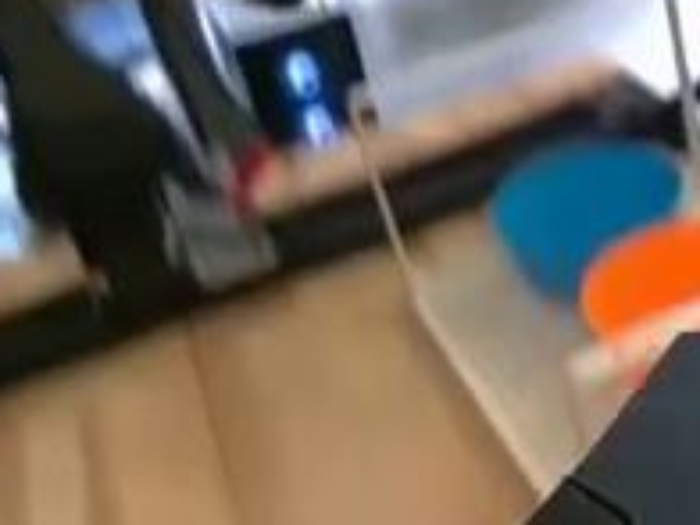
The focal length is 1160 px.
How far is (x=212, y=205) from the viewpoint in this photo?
0.845 metres

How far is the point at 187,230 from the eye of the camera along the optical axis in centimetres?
82.7

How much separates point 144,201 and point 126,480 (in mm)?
183

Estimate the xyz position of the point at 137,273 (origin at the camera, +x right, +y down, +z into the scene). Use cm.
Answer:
(-12.7, 0.6, 79.0)

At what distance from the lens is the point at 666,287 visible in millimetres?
596

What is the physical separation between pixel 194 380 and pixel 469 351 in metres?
0.170

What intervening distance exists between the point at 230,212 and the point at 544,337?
0.887 ft

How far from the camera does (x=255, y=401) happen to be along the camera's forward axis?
27.57 inches

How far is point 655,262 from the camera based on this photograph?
23.93 inches

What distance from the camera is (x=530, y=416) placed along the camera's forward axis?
611mm

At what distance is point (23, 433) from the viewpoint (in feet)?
2.438

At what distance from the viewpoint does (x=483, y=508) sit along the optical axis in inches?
22.38

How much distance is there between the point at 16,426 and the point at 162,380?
0.086 metres

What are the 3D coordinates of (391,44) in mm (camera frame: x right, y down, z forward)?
(129, -646, 3498)

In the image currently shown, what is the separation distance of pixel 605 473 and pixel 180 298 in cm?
73.2

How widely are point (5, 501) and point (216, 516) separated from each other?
0.437 ft

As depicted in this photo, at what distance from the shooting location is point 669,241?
24.27 inches

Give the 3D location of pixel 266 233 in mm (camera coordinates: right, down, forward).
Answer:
(-52, -20, 823)
